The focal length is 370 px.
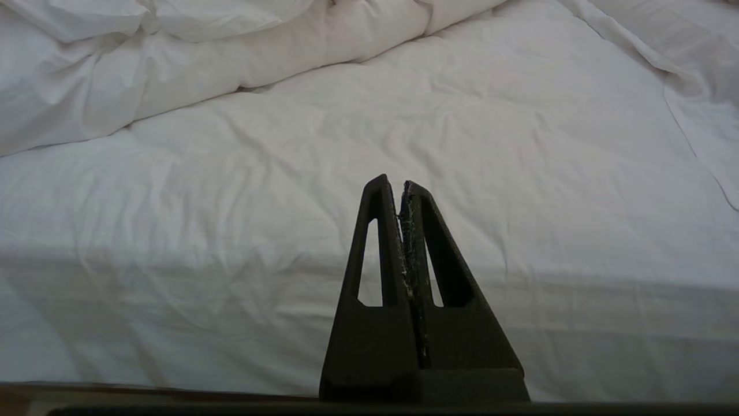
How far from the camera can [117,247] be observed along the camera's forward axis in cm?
37.8

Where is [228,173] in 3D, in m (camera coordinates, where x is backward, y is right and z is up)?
(-0.416, -0.157, 0.041)

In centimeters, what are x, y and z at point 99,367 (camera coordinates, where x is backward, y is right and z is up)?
(-47.1, -34.2, -19.9)

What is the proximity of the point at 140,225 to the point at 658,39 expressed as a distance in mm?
760

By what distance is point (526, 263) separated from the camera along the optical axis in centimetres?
34.4

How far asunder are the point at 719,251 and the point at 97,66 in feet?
2.302

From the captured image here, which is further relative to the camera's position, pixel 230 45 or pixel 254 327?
pixel 230 45

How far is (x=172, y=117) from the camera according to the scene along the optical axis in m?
0.510

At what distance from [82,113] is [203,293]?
28.3 centimetres

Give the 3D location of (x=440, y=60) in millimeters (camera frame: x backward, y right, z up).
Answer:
(-653, 123, 262)

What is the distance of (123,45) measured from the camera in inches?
18.93

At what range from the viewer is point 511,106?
51.2cm

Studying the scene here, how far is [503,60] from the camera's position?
638 millimetres

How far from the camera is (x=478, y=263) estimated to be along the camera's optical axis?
0.345 m

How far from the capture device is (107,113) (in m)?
0.474

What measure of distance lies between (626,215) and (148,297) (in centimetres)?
49.4

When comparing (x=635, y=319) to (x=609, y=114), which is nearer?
(x=635, y=319)

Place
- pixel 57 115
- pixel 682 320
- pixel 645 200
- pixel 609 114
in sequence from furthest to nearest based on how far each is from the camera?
1. pixel 609 114
2. pixel 57 115
3. pixel 645 200
4. pixel 682 320

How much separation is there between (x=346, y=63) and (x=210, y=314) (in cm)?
45.9

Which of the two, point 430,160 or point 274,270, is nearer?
point 274,270

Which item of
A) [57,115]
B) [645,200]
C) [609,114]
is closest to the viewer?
[645,200]

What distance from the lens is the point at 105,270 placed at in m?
0.382

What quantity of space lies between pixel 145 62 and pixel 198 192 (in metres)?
0.216
